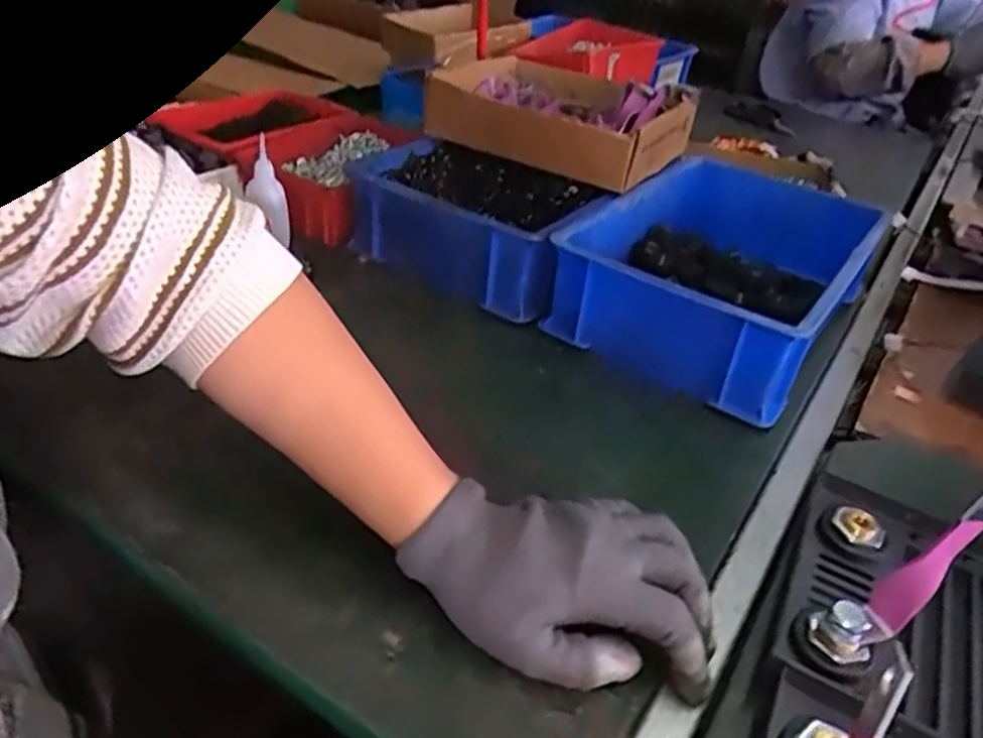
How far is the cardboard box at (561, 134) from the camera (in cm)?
72.5
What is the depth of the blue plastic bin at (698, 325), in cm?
64.0
